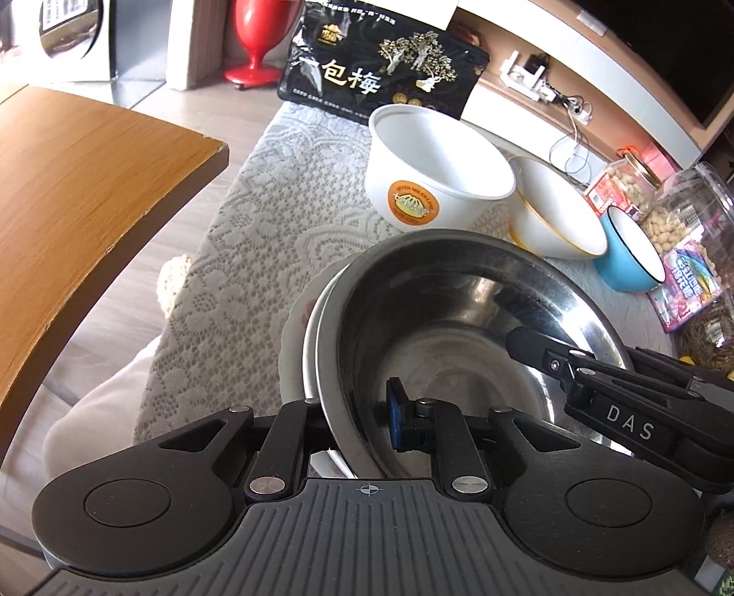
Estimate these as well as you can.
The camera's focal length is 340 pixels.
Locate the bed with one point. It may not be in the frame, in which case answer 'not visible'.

not visible

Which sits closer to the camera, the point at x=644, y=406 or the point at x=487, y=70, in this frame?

the point at x=644, y=406

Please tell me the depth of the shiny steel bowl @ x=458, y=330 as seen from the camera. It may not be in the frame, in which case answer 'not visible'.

roughly 19.1 centimetres

